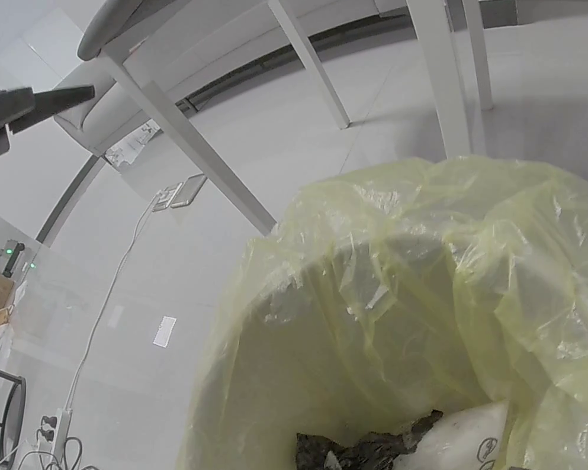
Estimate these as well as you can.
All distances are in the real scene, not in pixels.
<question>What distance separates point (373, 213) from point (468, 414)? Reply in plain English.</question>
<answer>The 3D distance between point (373, 213) and point (468, 414) comes to 19.4 cm.</answer>
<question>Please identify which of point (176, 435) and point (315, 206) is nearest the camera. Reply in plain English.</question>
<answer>Measured from the camera, the closer of point (176, 435) and point (315, 206) is point (315, 206).</answer>
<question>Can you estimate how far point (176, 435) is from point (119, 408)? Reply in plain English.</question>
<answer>The estimated distance from point (176, 435) to point (119, 408) is 25.4 cm.</answer>
